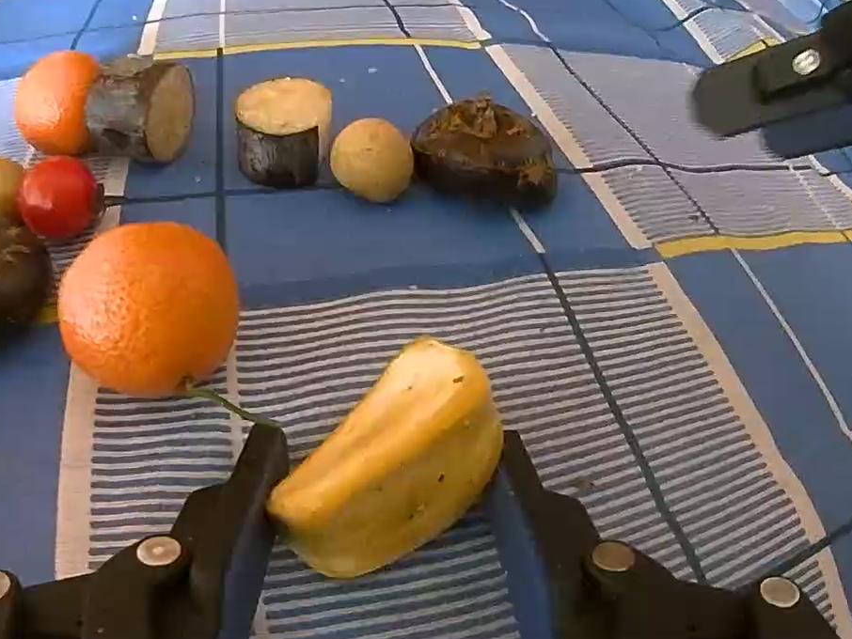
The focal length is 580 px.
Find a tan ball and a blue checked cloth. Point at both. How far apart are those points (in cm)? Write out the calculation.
Tan ball: at (373, 160), depth ≈ 16.9 cm
Blue checked cloth: at (668, 390), depth ≈ 13.9 cm
Offset across the image ≈ 10.2 cm
Depth offset = 16.9 - 13.9 = 3.0 cm
Straight-line distance = √(offset across the image² + depth offset²) = √(10.2² + 3.0²) = 10.6 cm
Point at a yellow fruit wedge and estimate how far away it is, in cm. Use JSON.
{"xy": [395, 475], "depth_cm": 9.2}
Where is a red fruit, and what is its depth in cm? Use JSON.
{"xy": [61, 197], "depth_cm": 14.7}
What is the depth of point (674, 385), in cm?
14.0
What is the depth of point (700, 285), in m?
0.169
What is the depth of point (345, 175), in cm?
17.2
